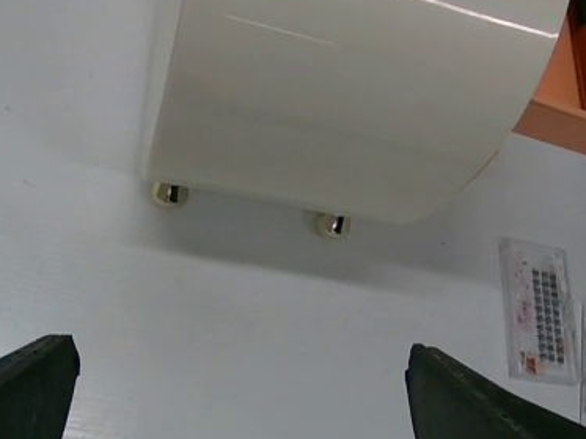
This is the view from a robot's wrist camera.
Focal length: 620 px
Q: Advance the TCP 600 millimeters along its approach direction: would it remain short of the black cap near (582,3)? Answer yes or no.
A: No
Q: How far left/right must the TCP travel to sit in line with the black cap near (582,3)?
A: Right 0.187 meters
